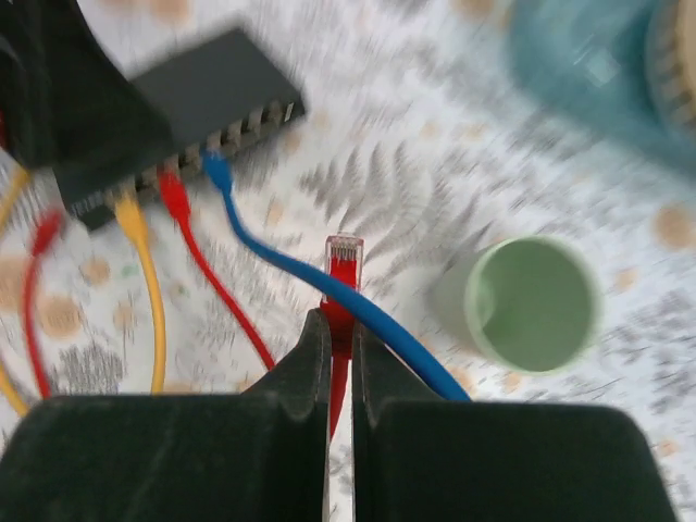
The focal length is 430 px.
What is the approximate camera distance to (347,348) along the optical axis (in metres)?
0.126

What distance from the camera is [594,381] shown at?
1.138 feet

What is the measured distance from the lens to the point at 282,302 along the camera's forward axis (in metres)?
0.323

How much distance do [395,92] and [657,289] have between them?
27.9 cm

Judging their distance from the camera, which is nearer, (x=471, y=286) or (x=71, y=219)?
(x=471, y=286)

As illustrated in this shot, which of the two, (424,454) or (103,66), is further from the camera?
(103,66)

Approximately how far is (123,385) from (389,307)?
203 mm

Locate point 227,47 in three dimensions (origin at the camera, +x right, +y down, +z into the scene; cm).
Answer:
(-8.9, -16.1, 31.2)

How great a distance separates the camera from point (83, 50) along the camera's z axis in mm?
190

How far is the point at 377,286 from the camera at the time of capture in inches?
13.12

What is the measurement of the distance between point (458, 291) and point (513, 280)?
66 mm

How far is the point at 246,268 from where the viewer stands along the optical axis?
32.3cm

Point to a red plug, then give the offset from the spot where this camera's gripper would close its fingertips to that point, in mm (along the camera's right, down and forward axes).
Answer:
(345, 260), offset (0, -21, -11)

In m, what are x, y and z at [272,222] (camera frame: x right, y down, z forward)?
(-0.058, -0.033, 0.329)

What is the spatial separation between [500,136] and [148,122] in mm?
270

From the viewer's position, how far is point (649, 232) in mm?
367

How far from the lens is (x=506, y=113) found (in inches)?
14.22

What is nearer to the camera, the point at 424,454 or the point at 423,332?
the point at 424,454

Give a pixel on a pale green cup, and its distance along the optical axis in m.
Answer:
(533, 306), 0.278 m
